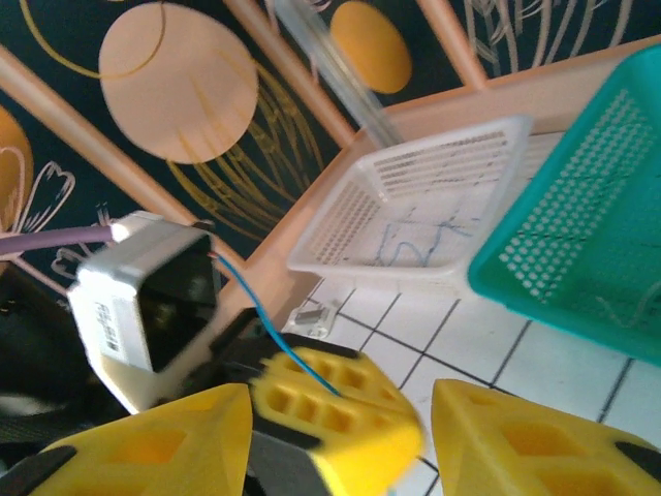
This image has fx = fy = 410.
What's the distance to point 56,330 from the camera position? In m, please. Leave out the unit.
0.186

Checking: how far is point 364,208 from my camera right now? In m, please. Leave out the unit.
0.761

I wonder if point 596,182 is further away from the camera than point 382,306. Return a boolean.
false

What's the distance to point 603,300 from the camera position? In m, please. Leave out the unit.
0.396

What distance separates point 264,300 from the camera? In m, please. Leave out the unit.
0.803

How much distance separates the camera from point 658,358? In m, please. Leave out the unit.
0.248

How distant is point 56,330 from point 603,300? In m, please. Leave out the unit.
0.447

